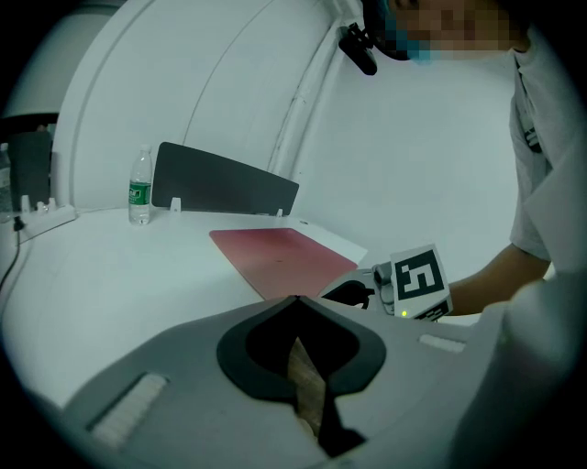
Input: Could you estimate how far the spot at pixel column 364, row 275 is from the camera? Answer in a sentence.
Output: That's 20.5 cm.
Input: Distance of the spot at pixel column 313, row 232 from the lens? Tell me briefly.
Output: 85.1 cm, roughly.
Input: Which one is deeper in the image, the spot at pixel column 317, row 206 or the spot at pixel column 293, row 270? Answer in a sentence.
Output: I'd go with the spot at pixel column 317, row 206.
